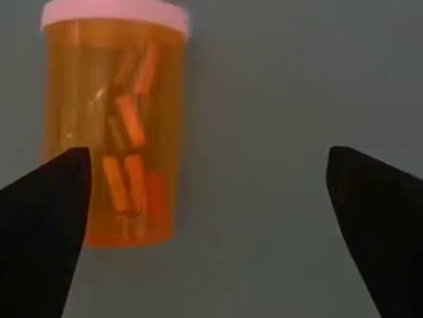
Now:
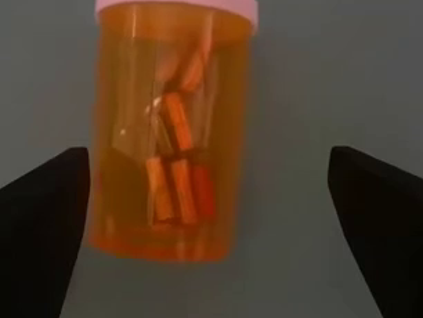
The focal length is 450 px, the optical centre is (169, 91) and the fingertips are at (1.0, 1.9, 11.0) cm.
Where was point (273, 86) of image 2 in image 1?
[204, 84]
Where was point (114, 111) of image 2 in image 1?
[60, 116]
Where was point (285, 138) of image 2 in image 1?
[217, 130]
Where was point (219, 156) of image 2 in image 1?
[161, 149]
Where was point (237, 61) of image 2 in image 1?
[172, 67]
